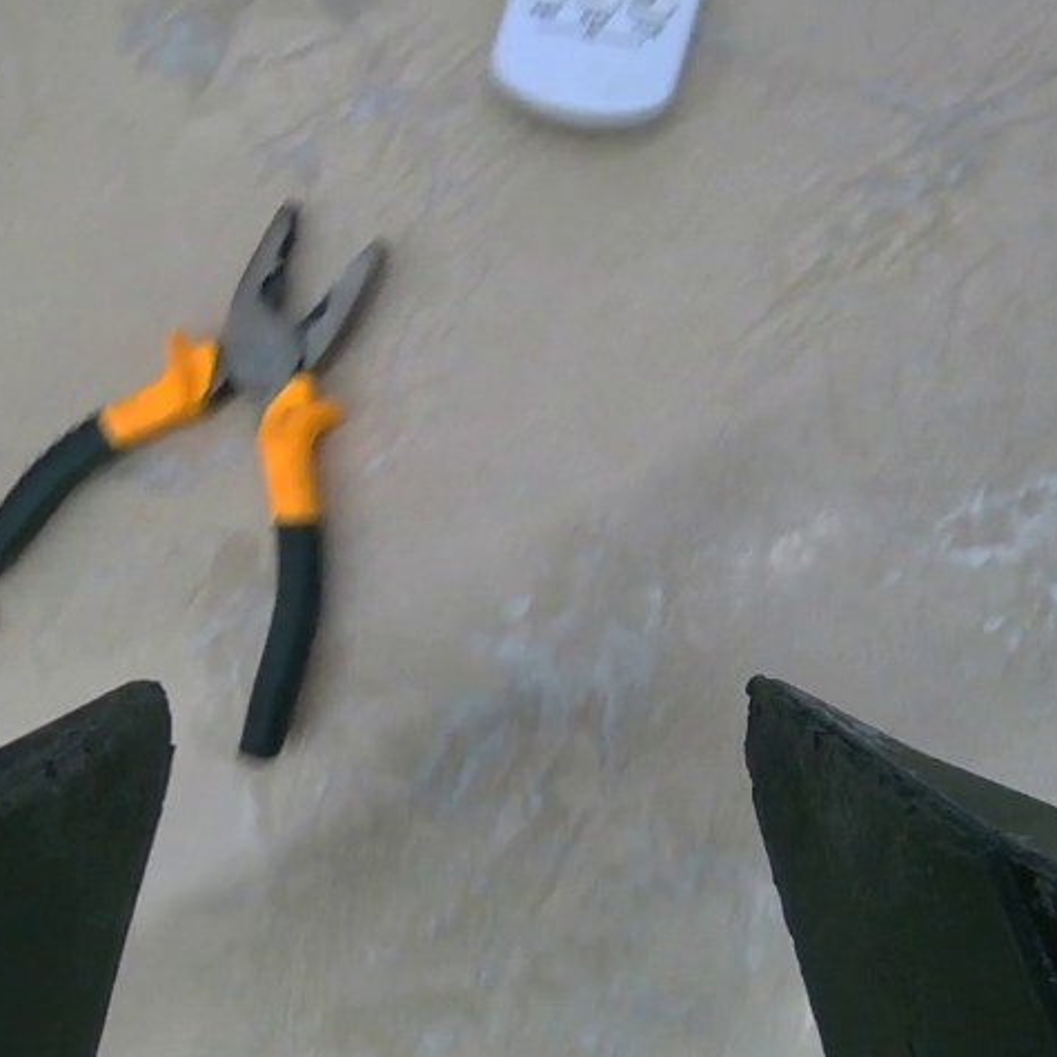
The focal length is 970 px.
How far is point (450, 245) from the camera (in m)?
0.257
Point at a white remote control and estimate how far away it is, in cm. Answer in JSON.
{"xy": [590, 43], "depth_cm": 23.3}
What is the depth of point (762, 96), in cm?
24.8
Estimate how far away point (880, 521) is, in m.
0.233
